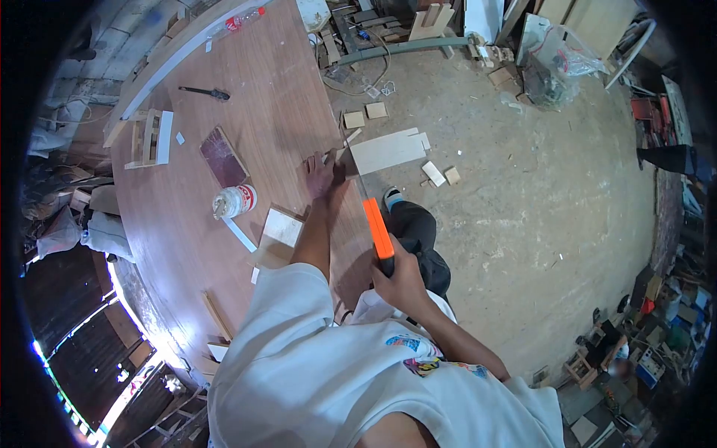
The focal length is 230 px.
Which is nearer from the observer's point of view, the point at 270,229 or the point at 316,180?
the point at 316,180

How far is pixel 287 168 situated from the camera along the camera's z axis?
592mm

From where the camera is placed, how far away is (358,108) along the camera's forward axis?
1199 mm

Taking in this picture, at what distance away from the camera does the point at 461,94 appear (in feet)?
3.80

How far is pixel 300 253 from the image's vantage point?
359 millimetres

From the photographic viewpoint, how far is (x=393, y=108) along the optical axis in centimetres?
120.5

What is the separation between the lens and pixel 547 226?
1.39 meters

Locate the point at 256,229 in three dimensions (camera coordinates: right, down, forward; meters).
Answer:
(-0.346, -0.007, 0.636)

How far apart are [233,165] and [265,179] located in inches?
4.50

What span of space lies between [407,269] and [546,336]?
258.6cm

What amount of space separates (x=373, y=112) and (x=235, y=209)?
101.9cm

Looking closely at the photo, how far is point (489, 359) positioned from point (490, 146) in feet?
4.34

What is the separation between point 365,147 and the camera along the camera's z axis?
1.759 feet

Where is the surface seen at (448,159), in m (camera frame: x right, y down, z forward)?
(0.464, -0.436, 1.284)

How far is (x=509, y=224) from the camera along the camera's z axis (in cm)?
140.1

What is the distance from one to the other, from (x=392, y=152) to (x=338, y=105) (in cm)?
89.1

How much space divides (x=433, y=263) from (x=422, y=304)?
21.9 cm

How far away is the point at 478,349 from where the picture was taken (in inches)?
12.95

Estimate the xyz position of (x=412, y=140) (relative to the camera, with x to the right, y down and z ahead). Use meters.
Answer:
(0.104, -0.229, 0.540)
